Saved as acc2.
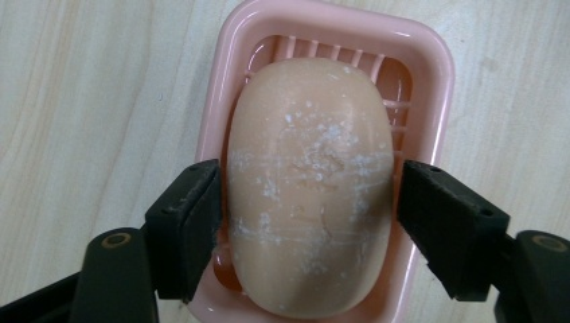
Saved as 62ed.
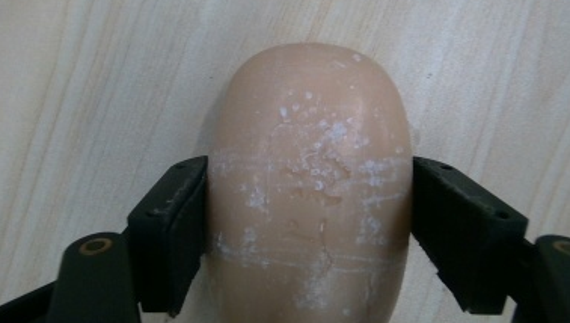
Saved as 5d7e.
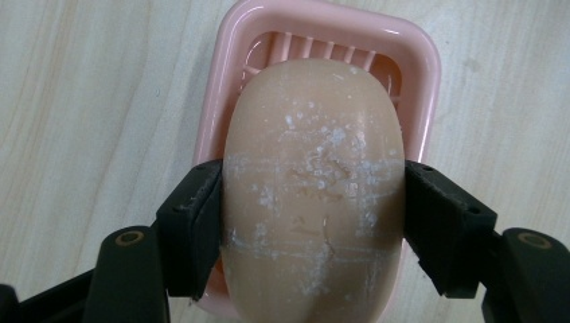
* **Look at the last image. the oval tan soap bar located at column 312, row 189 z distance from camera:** 8 cm.
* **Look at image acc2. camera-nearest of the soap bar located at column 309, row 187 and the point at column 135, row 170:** The soap bar located at column 309, row 187.
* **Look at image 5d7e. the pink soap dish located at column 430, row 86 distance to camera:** 11 cm.
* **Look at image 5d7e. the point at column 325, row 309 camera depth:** 8 cm.
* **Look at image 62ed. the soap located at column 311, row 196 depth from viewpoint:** 7 cm.
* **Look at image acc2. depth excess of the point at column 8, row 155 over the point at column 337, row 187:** 5 cm.
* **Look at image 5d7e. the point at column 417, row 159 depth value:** 11 cm.
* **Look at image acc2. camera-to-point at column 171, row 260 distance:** 7 cm.
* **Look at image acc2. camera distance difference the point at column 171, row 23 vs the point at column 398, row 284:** 2 cm.
